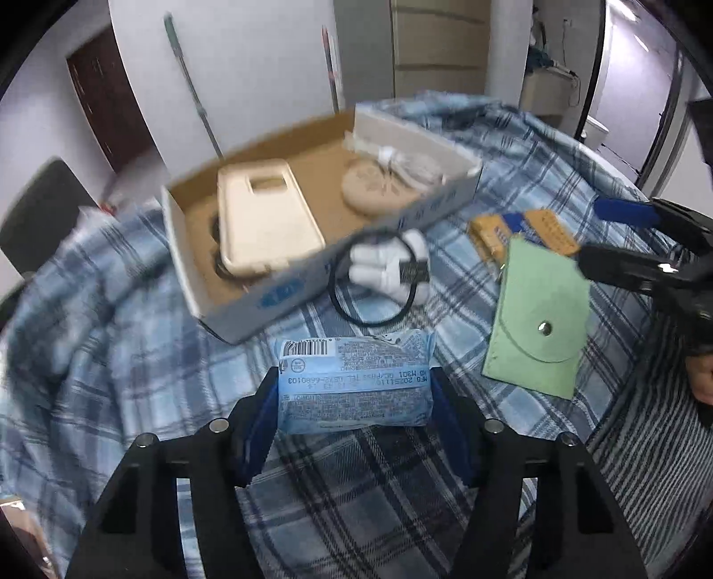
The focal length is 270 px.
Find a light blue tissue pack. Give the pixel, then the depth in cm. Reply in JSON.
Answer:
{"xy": [354, 383], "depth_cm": 10.4}

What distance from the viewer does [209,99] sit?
0.82 m

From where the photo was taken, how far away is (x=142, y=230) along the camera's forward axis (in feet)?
0.67

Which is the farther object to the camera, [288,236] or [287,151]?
[287,151]

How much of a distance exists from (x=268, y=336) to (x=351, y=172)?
15.9 cm

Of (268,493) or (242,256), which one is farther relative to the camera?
(242,256)

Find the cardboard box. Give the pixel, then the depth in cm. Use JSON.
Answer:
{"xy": [285, 285], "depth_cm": 15.0}

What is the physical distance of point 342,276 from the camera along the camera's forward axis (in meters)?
0.17

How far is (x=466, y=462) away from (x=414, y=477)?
2.65 inches

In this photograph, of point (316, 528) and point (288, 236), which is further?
point (288, 236)

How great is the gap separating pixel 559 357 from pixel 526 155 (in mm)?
268

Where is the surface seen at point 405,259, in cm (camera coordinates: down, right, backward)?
(-2.4, 2.9, -15.7)

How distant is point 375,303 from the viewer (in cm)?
17.3

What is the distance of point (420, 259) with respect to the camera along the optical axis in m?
0.16

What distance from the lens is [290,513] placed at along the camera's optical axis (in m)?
0.11

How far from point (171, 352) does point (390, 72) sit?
1.10 metres

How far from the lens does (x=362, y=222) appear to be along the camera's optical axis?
0.699ft

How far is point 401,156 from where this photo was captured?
0.707ft

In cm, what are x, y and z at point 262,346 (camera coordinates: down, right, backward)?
(2.8, -5.8, -16.2)
